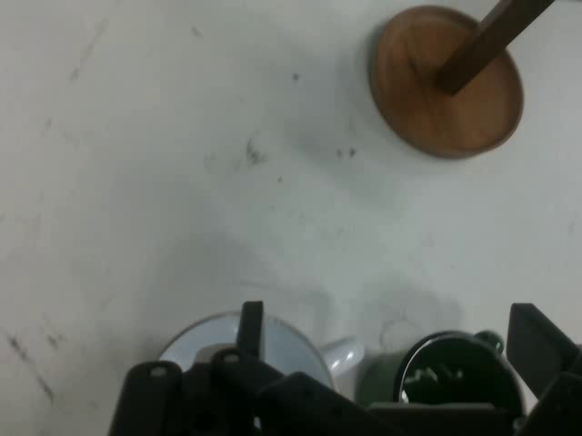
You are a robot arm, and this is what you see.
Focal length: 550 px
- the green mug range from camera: 359 millimetres.
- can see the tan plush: NO.
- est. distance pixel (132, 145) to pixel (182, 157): 37 millimetres.
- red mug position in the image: Red mug not found.
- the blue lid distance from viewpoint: Not visible.
